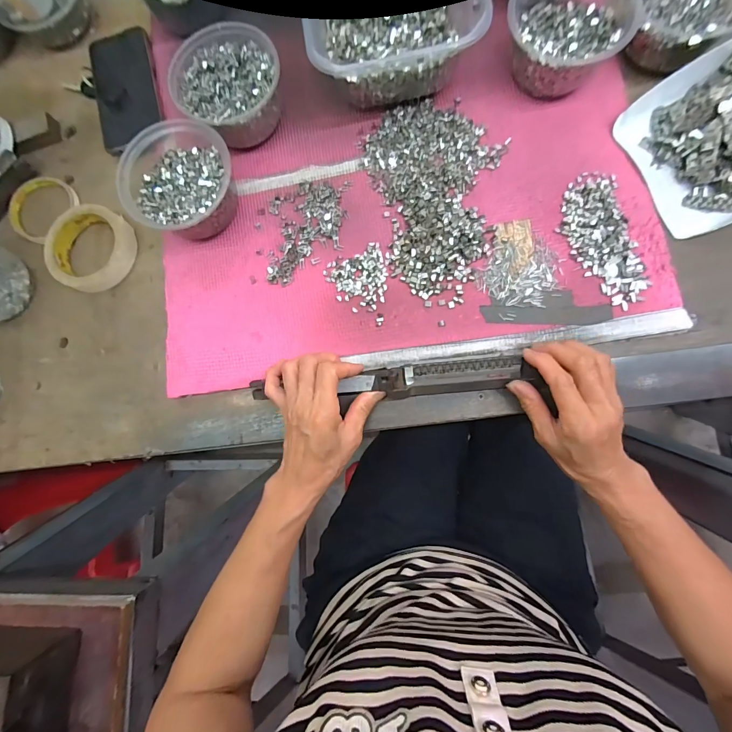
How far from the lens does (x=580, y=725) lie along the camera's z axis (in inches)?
8.12

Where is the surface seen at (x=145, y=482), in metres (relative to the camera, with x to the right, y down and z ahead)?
(-0.539, 0.285, 0.870)

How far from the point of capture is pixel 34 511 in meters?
0.777

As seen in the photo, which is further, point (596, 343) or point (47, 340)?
point (47, 340)

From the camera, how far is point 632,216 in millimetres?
361

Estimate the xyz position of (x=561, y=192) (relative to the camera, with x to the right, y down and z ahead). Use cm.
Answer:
(20.4, -18.0, 37.0)

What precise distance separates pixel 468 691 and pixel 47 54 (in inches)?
33.39

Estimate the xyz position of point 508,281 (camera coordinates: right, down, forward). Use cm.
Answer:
(14.5, -8.6, 36.3)

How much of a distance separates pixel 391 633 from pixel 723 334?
41.3cm

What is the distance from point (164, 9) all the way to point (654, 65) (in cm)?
54.6

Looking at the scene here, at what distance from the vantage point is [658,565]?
0.990 feet

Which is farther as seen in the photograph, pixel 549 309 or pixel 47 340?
pixel 47 340

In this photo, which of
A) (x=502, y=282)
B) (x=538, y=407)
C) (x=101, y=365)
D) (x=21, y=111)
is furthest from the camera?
(x=21, y=111)

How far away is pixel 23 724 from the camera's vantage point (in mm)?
341

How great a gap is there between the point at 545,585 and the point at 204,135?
2.091 feet

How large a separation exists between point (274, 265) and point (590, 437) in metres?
0.344

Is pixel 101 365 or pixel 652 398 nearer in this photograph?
pixel 652 398

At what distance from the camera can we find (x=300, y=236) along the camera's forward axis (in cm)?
39.1

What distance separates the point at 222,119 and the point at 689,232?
487mm

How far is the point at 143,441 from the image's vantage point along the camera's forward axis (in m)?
0.388

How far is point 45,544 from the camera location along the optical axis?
581mm

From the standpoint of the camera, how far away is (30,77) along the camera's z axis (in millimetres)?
480

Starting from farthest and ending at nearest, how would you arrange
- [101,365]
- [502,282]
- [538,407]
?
[101,365]
[502,282]
[538,407]
